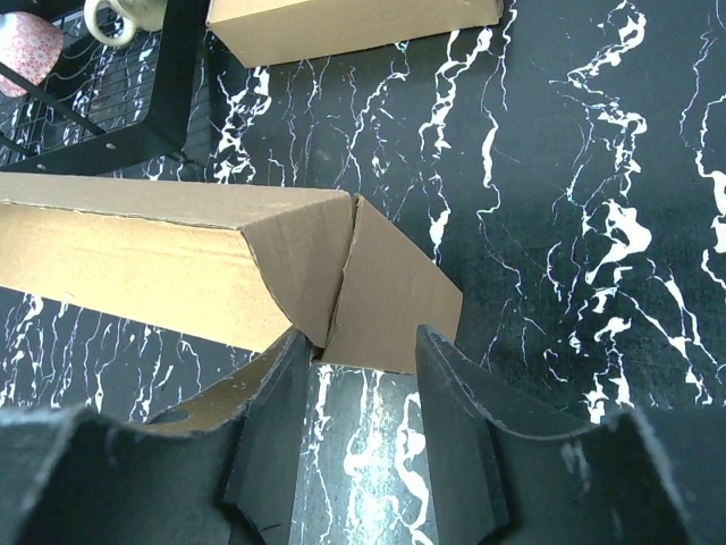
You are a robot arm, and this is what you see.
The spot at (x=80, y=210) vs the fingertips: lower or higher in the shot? higher
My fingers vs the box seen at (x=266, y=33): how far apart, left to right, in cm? 9.1 centimeters left
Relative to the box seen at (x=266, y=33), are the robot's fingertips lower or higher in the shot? lower
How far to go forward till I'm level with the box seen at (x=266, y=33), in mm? 353 millimeters
